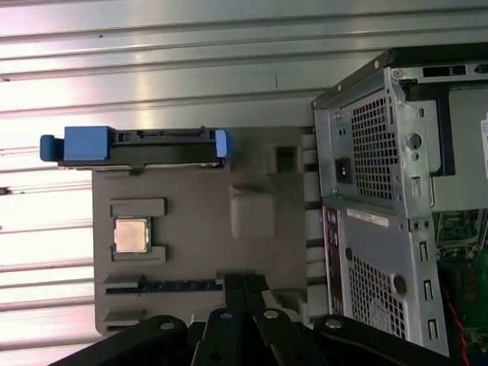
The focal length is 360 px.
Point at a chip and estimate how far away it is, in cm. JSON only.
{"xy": [132, 237], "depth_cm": 35.3}
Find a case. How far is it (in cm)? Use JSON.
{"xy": [384, 204], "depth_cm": 26.1}
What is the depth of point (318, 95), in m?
0.39
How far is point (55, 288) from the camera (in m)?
0.37
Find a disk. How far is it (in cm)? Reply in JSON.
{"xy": [136, 148], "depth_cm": 22.2}
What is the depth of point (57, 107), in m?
0.38
